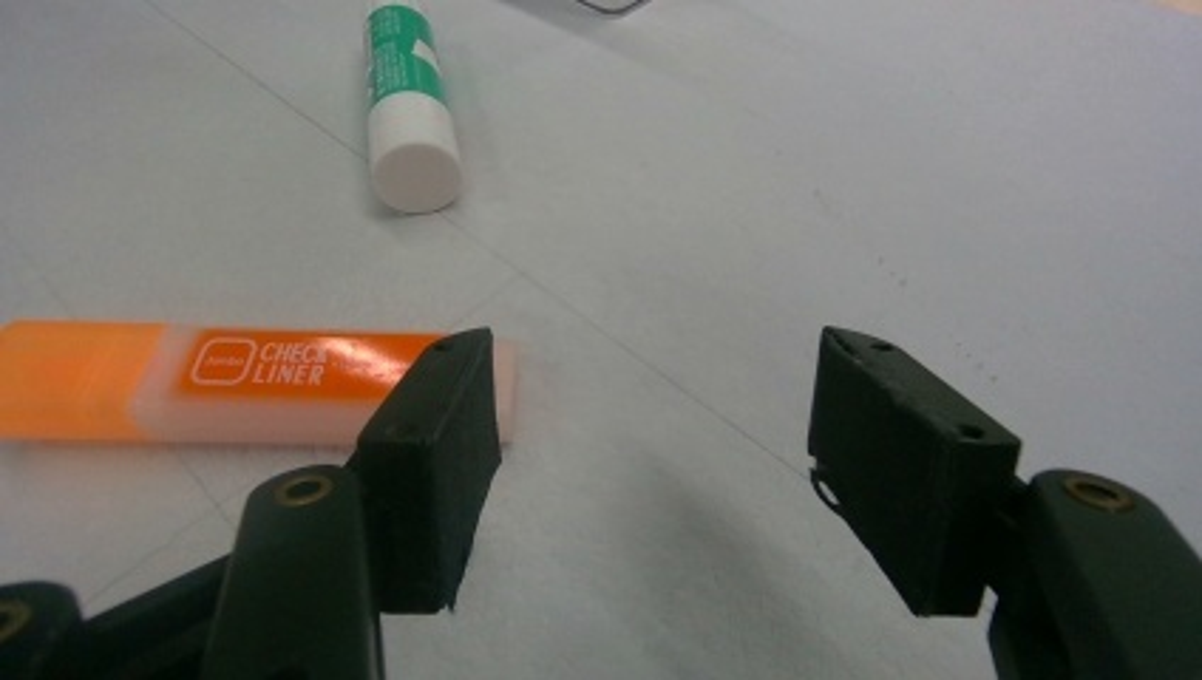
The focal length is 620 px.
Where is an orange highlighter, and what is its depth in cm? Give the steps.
Position in the image: (103, 381)
Opposite edges: (217, 441), (221, 331)
Size in pixels = √((221 - 217)² + (441 - 331)²) = 110 px
True size ≈ 2.5 cm
Depth = focal length × true size / size in pixels = 620 × 2.5 / 110 = 14.1 cm
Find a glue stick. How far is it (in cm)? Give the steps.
Position in the image: (412, 134)
Opposite edges: (371, 107), (447, 105)
Size in pixels = √((447 - 371)² + (107 - 105)²) = 76 px
True size ≈ 2.2 cm
Depth = focal length × true size / size in pixels = 620 × 2.2 / 76 = 17.9 cm
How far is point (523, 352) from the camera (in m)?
0.159
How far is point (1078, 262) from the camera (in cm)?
18.1
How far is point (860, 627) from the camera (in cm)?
12.2
